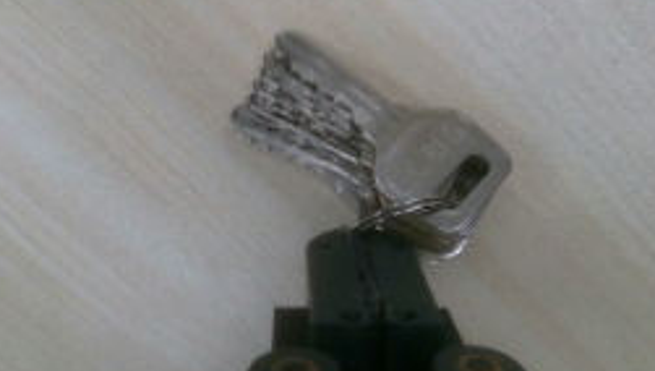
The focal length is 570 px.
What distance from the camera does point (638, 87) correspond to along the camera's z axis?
119 mm

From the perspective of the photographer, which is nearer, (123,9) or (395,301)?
(395,301)

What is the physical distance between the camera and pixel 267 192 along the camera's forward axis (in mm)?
126

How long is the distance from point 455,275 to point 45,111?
0.099 metres

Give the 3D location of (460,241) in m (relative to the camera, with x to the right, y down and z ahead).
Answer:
(0.023, 0.010, 0.098)

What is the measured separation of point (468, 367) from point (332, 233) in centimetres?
4.4

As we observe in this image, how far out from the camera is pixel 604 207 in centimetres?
12.5

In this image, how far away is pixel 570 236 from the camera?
127 mm

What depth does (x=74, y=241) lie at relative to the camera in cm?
13.1

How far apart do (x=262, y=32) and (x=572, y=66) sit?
6.3 cm

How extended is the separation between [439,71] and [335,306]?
0.059 meters

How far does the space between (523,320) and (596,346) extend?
0.062ft

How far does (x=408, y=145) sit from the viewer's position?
106mm

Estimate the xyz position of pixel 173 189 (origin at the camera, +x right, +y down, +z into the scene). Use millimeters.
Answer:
(-35, 1, 127)

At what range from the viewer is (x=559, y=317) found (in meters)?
0.132

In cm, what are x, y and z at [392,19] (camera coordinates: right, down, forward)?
(1.3, -3.3, 11.7)

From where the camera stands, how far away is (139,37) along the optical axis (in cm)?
11.8

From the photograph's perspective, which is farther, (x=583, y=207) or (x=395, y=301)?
(x=583, y=207)

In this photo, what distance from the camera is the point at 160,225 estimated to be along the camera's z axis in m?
0.129

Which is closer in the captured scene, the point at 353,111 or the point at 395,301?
the point at 395,301

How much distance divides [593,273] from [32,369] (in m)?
0.140
